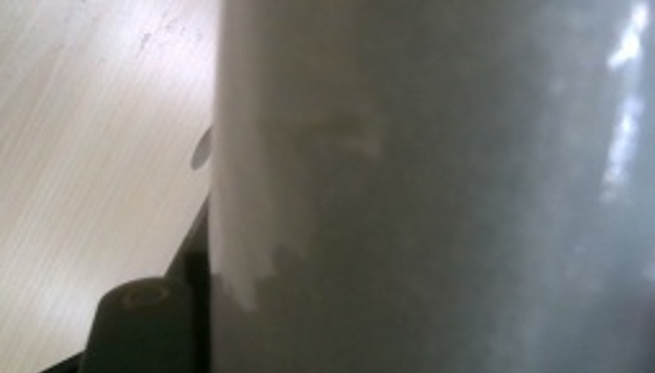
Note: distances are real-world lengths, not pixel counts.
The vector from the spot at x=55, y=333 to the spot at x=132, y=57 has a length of 250 mm.
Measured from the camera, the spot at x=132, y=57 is 332 mm away.
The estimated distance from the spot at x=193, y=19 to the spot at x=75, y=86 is 114 mm.
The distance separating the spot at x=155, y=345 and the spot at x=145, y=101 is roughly 337 mm.
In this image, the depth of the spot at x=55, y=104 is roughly 284 mm.
